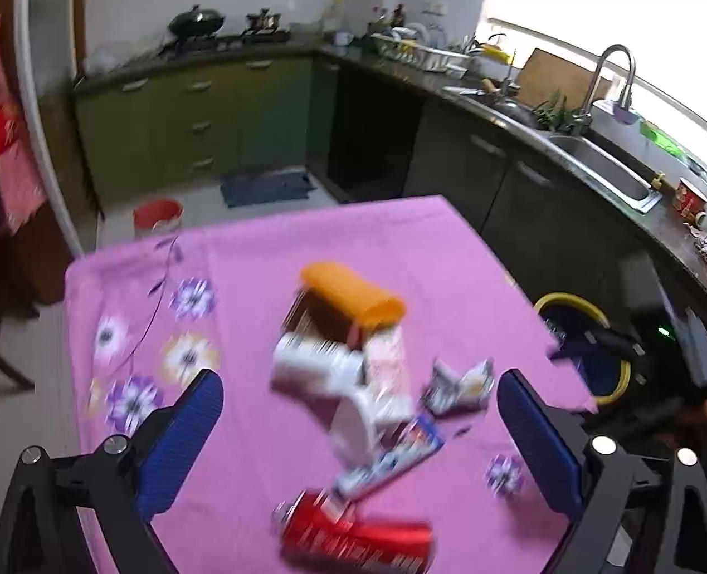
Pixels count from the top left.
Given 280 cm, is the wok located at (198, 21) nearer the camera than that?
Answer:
Yes
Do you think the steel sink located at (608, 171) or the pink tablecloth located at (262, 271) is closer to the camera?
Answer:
The pink tablecloth
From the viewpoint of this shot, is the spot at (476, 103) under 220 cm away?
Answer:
Yes
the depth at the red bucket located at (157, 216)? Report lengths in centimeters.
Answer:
Approximately 135.9 cm
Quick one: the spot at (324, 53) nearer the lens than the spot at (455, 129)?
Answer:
No
